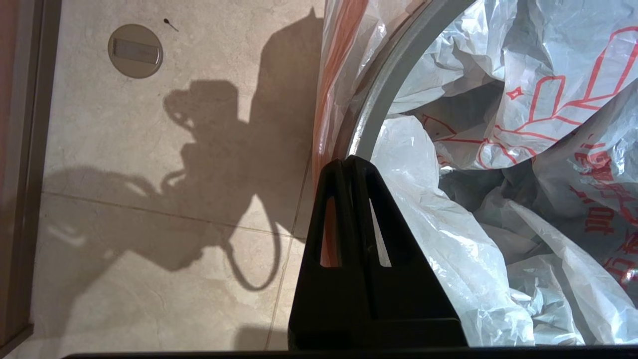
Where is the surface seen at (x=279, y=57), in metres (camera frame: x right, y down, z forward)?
(-0.045, -0.149, 0.384)

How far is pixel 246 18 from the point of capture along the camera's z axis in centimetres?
37.2

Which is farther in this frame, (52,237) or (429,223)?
(52,237)

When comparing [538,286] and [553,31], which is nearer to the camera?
[553,31]

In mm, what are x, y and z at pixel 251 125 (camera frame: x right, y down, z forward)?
(-80, -70, 394)

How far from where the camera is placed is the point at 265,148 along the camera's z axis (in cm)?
40.0

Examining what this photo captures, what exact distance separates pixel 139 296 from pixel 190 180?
168 mm

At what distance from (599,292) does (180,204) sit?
400 millimetres

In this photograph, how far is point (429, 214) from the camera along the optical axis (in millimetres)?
166

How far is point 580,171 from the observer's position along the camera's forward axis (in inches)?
9.05

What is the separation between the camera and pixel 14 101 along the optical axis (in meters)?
0.321

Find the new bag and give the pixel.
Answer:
(499,75)

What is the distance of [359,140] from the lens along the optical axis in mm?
127

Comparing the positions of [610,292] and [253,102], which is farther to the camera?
[253,102]

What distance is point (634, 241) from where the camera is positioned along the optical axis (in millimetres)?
212

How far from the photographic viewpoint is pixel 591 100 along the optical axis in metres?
0.185

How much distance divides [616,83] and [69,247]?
53.4 centimetres

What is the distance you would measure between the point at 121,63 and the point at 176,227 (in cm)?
20.1

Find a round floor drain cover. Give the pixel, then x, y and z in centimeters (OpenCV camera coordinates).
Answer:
(135, 51), at (-20.7, -15.0, 36.4)
